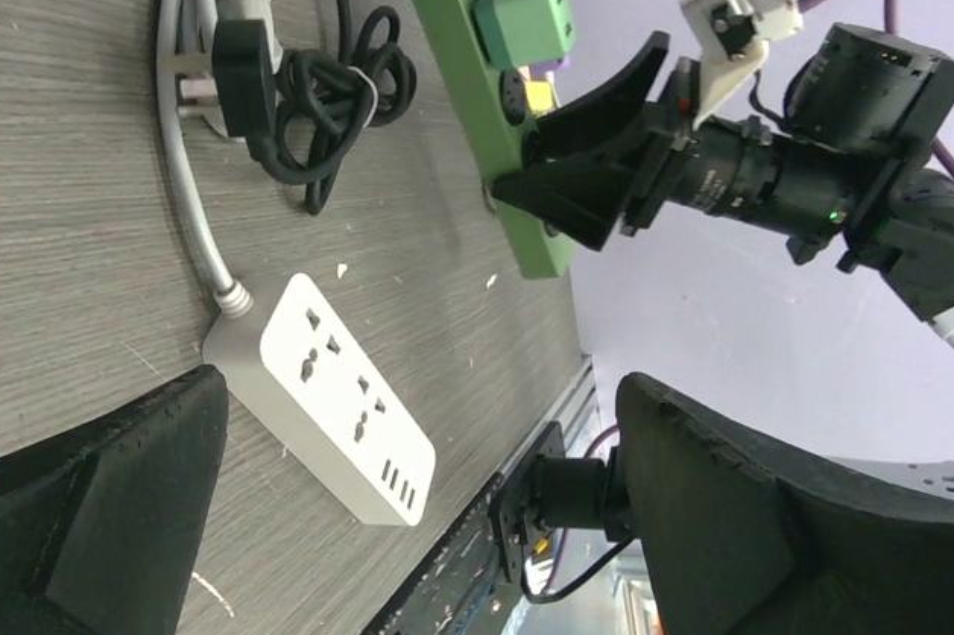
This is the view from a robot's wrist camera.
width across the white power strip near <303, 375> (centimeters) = 5.6
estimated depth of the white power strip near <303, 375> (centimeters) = 28.0
